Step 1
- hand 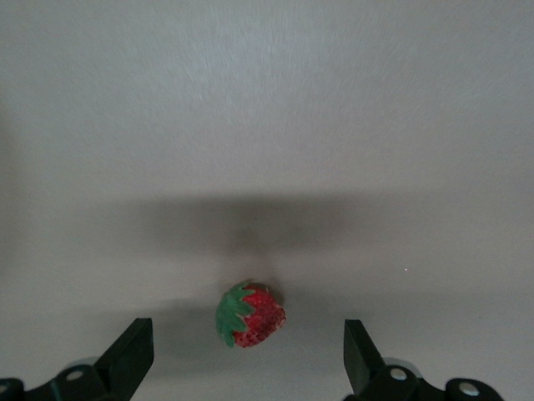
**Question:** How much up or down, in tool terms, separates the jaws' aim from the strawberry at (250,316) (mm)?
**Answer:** Up by 8 millimetres

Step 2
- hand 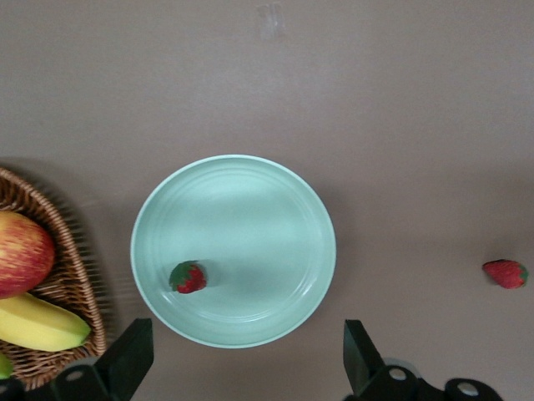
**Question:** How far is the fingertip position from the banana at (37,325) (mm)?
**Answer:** Approximately 239 millimetres

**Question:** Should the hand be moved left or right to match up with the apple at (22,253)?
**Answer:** Left

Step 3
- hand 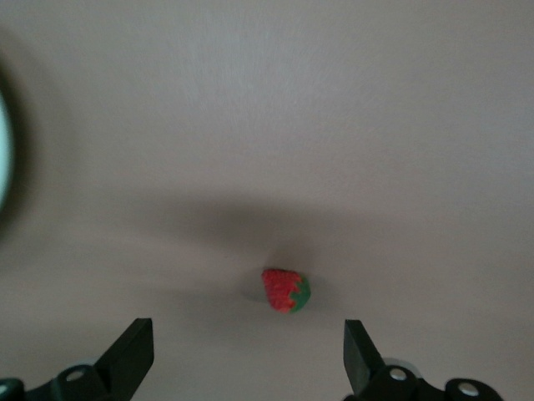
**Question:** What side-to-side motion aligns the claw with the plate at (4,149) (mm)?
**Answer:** Left by 155 millimetres

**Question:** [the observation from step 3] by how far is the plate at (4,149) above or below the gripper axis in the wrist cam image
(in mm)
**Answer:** Up by 92 millimetres

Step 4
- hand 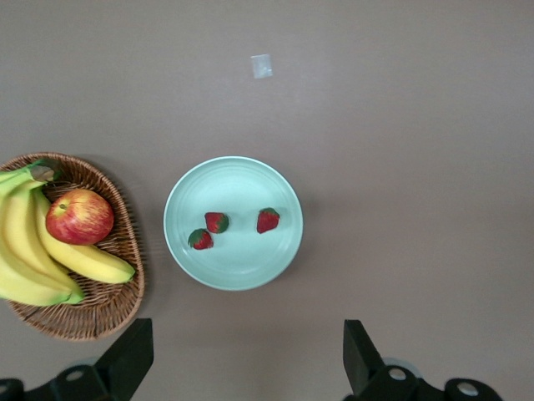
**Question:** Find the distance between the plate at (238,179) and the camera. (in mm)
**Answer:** Approximately 471 millimetres

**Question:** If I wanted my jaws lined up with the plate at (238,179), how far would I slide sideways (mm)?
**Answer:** Left by 36 millimetres

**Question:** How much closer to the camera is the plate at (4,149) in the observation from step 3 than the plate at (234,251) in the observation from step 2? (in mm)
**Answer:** 136 millimetres

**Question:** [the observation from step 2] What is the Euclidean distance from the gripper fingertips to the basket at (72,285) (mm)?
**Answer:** Approximately 240 millimetres

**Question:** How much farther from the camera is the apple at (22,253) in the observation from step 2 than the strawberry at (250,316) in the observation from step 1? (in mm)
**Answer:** 104 millimetres

